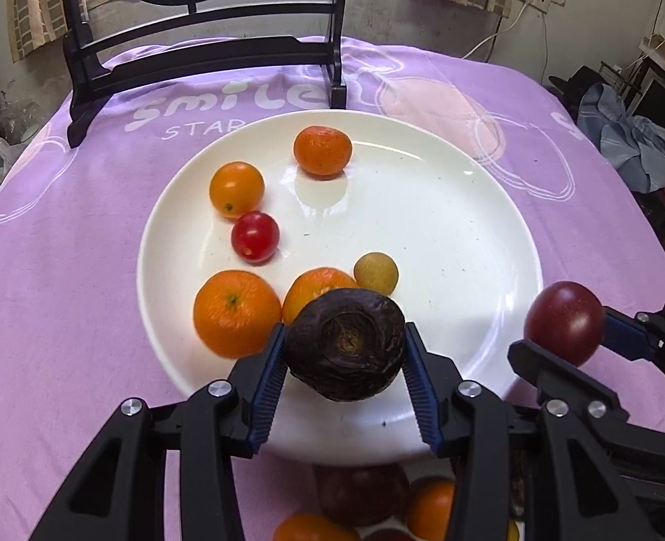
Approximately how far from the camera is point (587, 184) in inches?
10.72

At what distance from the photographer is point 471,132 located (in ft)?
0.947

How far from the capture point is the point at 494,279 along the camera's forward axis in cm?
18.8

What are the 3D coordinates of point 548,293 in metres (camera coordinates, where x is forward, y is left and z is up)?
(0.106, -0.092, -0.011)

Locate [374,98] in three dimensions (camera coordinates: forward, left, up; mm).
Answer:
(311, -48, 198)

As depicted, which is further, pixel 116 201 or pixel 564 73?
pixel 564 73

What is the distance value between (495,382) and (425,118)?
0.905ft

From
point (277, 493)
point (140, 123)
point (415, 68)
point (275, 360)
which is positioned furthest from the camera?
point (415, 68)

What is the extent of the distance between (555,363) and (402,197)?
169 mm

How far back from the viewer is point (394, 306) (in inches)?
4.45

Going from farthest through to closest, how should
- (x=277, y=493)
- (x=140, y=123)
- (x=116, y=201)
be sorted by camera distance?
(x=140, y=123)
(x=116, y=201)
(x=277, y=493)

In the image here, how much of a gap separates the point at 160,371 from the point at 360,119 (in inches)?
9.46

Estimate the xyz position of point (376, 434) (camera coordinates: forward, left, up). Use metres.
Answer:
(0.127, -0.020, -0.077)

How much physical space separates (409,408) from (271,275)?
4.39 inches

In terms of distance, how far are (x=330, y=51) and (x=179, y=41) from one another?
78.7 centimetres

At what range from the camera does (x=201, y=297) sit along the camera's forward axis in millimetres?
133

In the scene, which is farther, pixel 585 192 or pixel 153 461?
pixel 585 192

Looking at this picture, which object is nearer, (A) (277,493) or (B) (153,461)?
(B) (153,461)

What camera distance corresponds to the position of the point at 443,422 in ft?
0.226

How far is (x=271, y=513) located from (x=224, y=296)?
0.117 meters

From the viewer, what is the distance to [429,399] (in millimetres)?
77

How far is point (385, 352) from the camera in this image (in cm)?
10.2

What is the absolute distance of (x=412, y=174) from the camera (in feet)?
0.774
